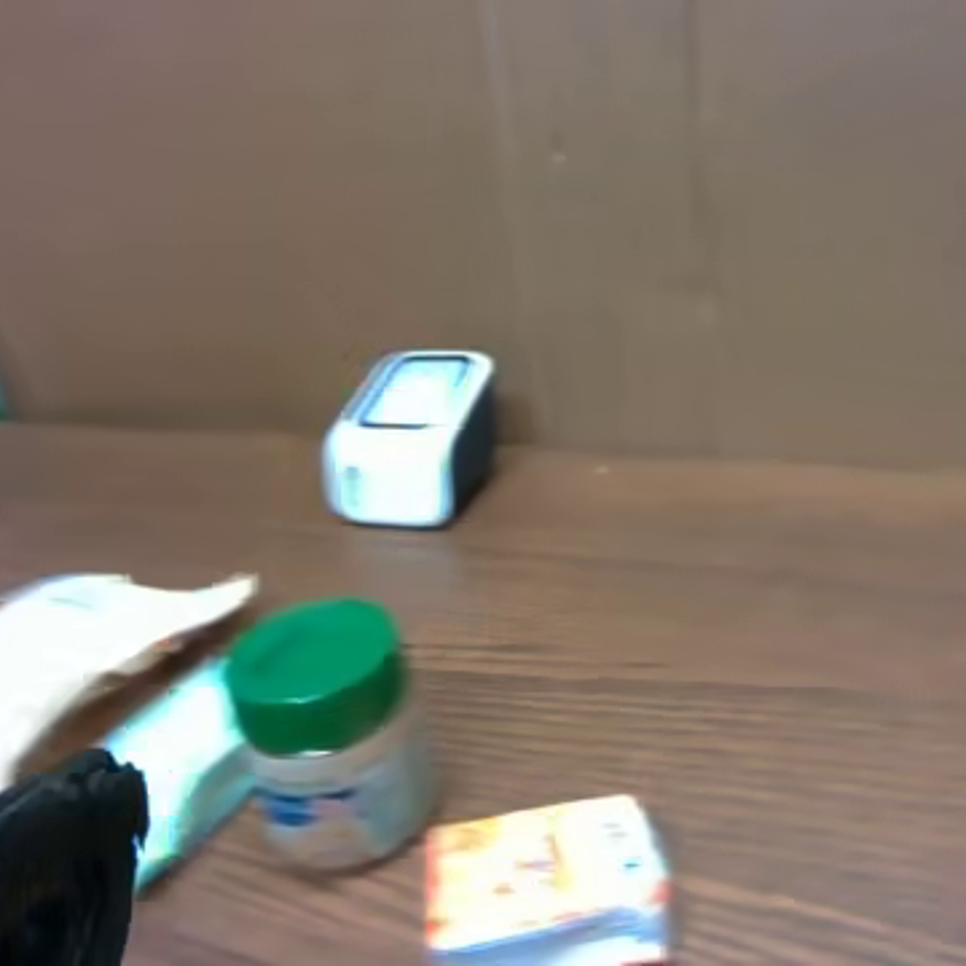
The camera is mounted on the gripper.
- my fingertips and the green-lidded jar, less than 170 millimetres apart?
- Nope.
